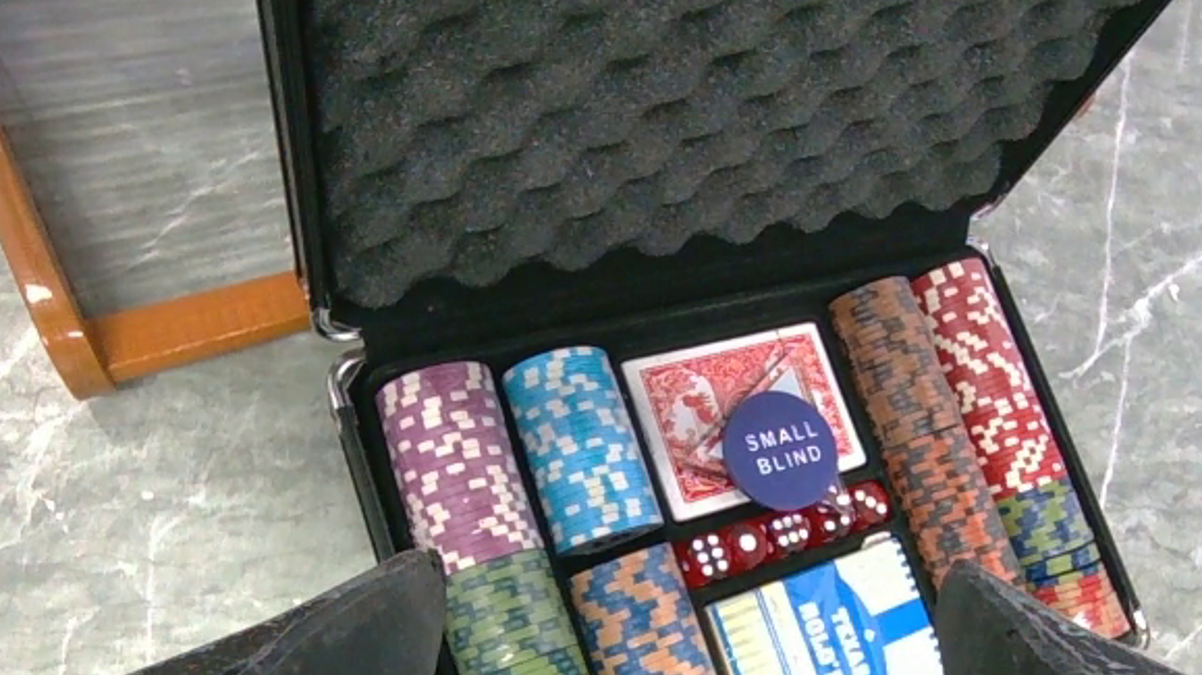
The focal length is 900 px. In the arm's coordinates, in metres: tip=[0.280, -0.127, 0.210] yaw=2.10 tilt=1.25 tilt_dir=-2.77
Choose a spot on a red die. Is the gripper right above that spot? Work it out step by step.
Red die: at (868, 491)
Where the gripper would land: (507, 660)
Error right in the image ≈ 0.144 m
Error up in the image ≈ 0.077 m
Image right, in the arm's axes = (cos(yaw), sin(yaw)) = (cos(2.10), sin(2.10)) = (-0.505, 0.863)
Image up, in the arm's axes = (-sin(yaw), cos(yaw)) = (-0.863, -0.505)
Move = error right × image right + error up × image up = 0.144 × (-0.505, 0.863) + 0.077 × (-0.863, -0.505) = (-0.139, 0.085) m
New position = tip + move = (0.280, -0.127) + (-0.139, 0.085) = (0.141, -0.042) m
Distance to move = √((-0.139)² + 0.085²) = 0.163 m
Lined up (within 0.02 m)? 0.163 ≥ 0.02, so no
